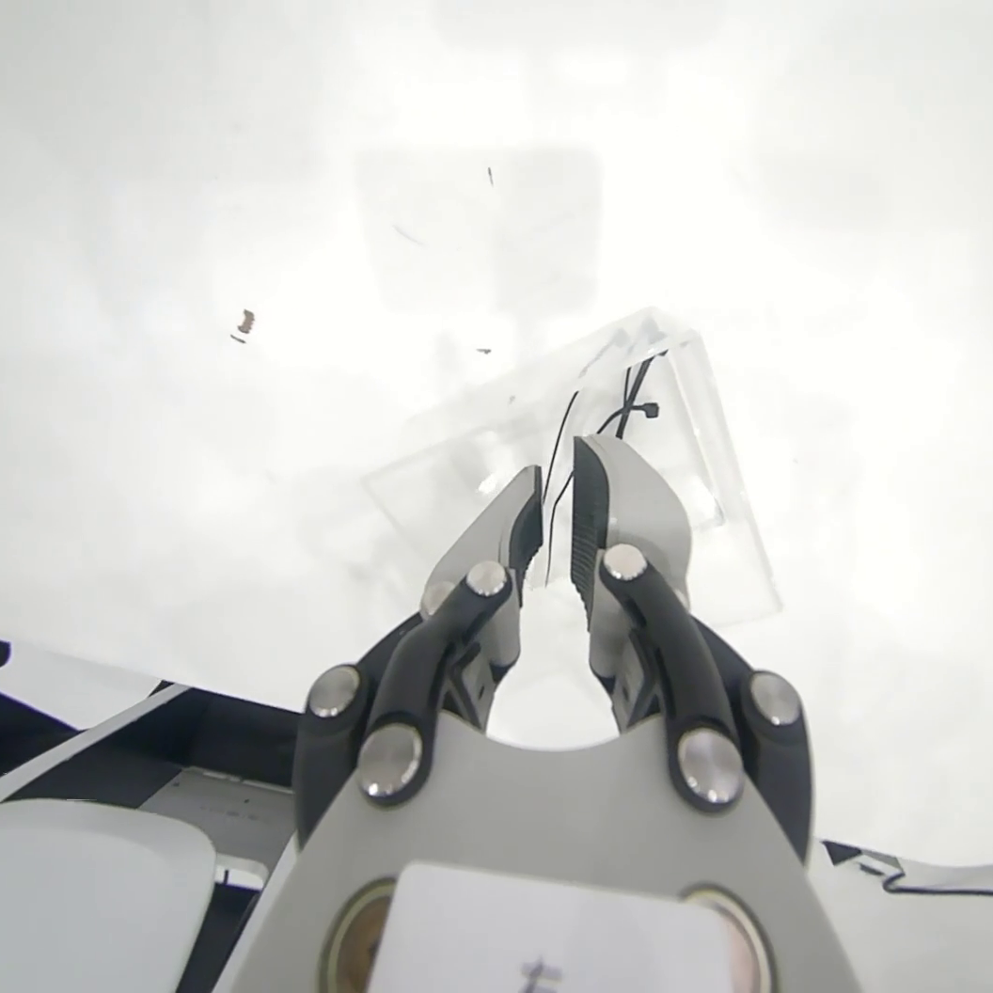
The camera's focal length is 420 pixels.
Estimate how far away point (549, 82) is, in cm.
10.5
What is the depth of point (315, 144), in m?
0.112
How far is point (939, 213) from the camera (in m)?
0.115
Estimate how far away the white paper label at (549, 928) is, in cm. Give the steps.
Physical size ≈ 3.5 cm
Opposite edges: (386, 928), (725, 928)
Size in the image = 725 - 386 = 339 px
Depth = focal length · physical size / size in the image = 420 · 3.5 / 339 = 4.3 cm
